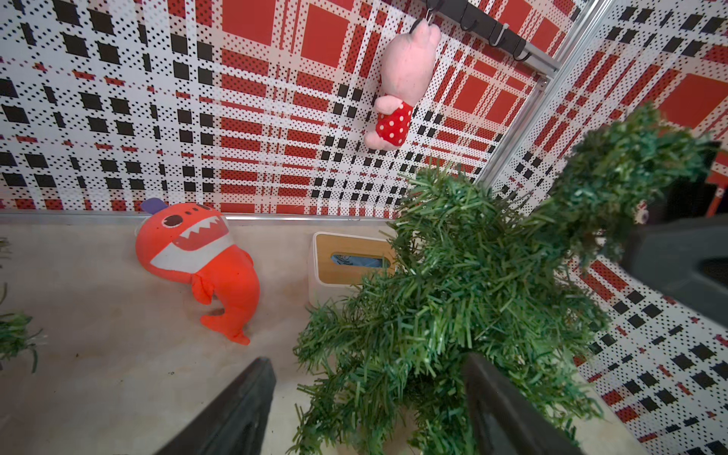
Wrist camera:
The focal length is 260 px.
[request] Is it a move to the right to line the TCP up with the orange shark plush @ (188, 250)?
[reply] no
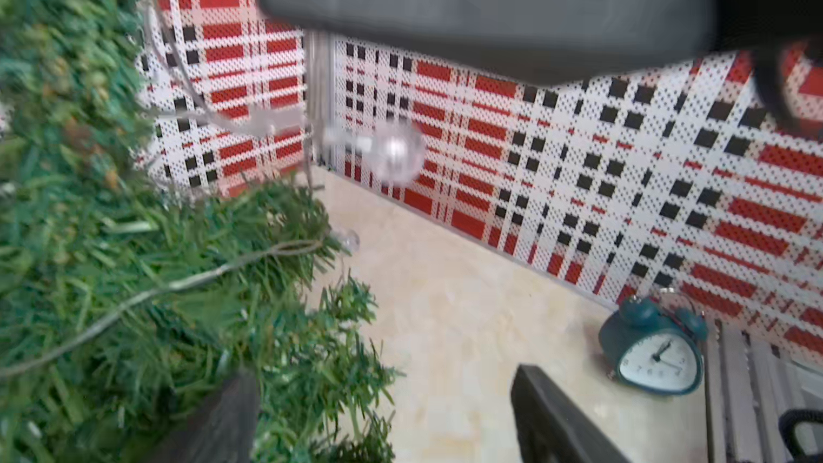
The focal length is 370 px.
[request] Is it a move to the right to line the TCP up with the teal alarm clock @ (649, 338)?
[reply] yes
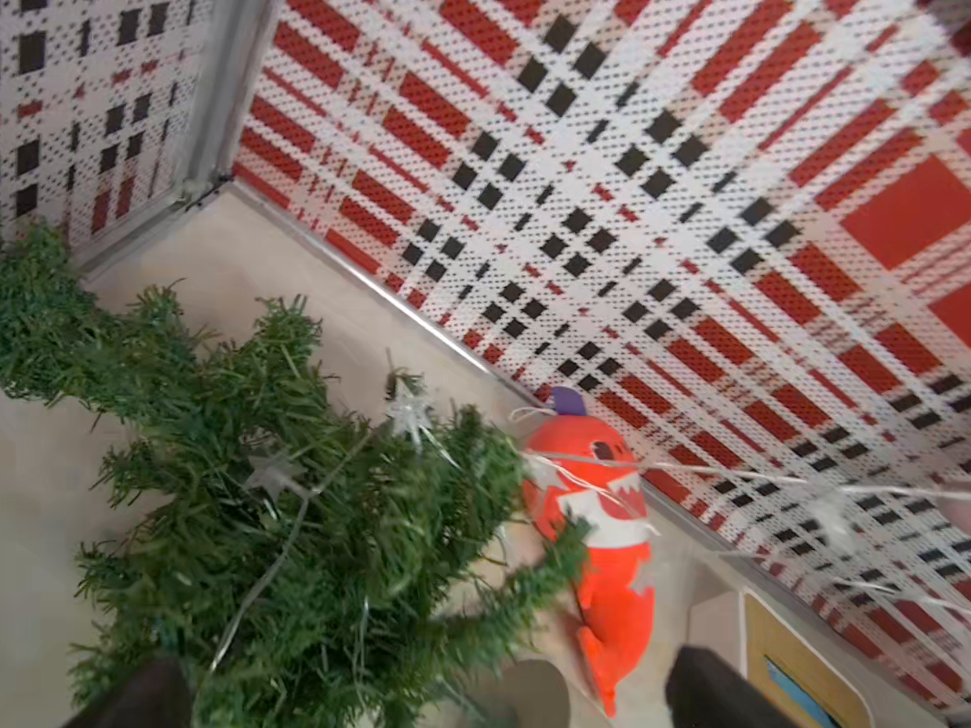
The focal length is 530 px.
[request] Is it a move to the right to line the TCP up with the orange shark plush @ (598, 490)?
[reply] yes
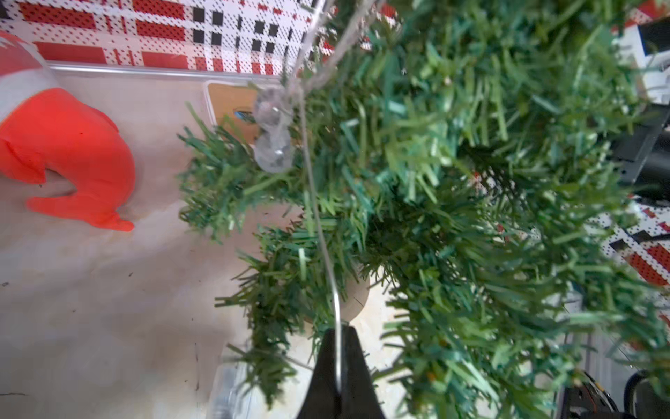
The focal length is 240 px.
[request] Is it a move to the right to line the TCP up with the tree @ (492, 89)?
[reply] yes
